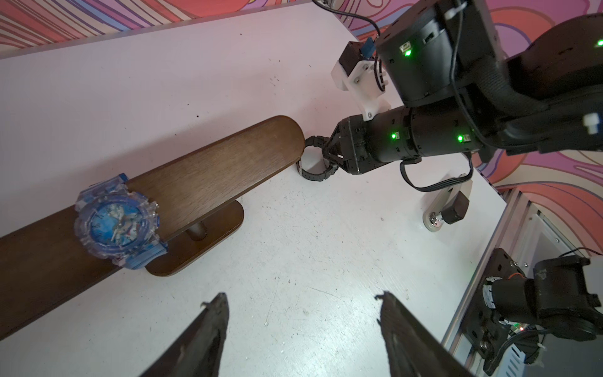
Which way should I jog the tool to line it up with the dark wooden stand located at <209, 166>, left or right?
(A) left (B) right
(A) left
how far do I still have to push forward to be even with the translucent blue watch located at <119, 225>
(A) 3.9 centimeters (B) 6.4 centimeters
(A) 3.9 centimeters
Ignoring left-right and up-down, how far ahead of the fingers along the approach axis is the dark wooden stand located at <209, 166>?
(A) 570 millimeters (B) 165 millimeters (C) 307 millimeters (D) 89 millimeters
(D) 89 millimeters
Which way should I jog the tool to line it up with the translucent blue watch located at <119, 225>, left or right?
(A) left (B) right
(A) left
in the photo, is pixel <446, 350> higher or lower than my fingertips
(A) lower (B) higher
(A) lower
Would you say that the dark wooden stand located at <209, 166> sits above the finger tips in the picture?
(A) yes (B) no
(A) yes
